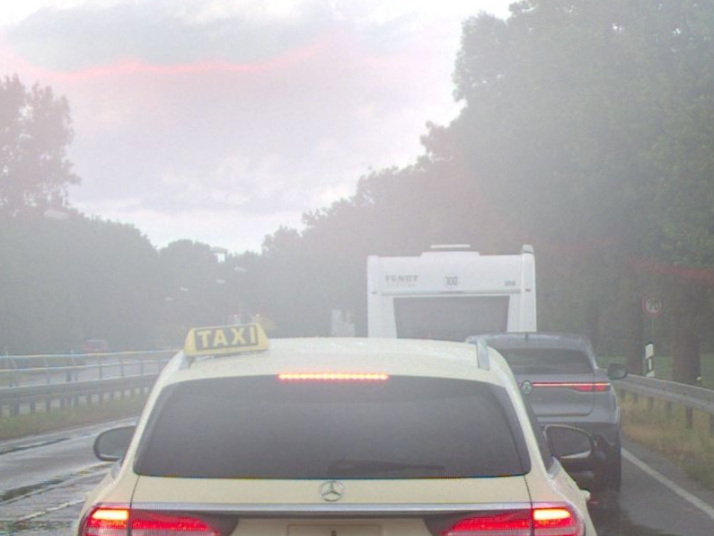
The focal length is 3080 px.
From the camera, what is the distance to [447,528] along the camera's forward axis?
381 inches

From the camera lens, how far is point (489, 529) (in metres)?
9.66

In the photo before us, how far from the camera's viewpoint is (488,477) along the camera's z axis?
9670 mm

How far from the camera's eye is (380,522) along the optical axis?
9.54 meters

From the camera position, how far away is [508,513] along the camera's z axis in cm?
967
